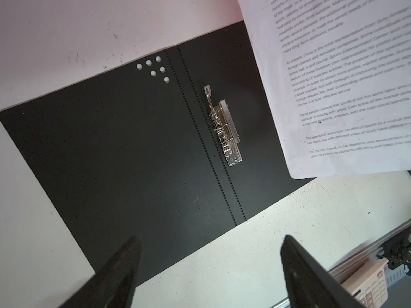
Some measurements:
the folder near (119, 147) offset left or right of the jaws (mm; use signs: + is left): +132
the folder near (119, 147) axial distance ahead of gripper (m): 0.180
